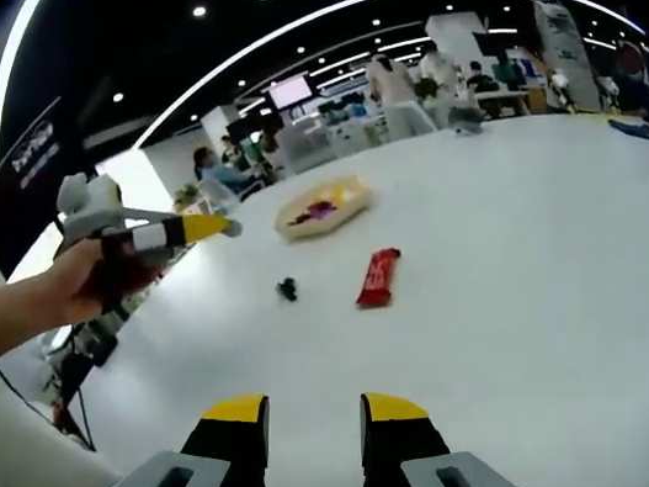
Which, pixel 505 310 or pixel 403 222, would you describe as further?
pixel 403 222

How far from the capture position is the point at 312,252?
413 millimetres

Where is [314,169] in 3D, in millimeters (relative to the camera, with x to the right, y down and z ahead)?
(-41, -322, 1102)

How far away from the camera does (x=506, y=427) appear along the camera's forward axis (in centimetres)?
9.9

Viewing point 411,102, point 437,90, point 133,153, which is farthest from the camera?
point 133,153

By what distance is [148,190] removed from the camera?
4256mm

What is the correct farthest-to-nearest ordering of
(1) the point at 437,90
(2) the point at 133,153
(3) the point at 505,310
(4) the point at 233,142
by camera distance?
(2) the point at 133,153, (4) the point at 233,142, (1) the point at 437,90, (3) the point at 505,310

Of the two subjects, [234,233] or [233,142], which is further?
[233,142]

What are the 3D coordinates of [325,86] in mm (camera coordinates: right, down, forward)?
(66, -3913, 5656)

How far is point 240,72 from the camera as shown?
4267 millimetres

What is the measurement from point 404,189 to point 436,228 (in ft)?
0.624

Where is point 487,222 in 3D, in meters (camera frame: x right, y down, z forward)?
(0.207, -0.032, 0.286)

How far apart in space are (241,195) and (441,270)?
242.3 centimetres

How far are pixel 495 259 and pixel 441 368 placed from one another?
0.136m

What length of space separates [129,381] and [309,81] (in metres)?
3.135

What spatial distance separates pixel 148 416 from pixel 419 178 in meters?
0.618

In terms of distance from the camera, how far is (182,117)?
186.12 inches

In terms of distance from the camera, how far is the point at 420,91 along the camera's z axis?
256.1 centimetres

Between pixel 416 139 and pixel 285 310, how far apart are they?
0.834 meters

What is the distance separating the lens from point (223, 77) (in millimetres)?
4139

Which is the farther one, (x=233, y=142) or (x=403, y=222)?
(x=233, y=142)

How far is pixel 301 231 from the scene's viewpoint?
45.7 cm

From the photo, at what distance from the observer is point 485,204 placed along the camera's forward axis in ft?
1.062
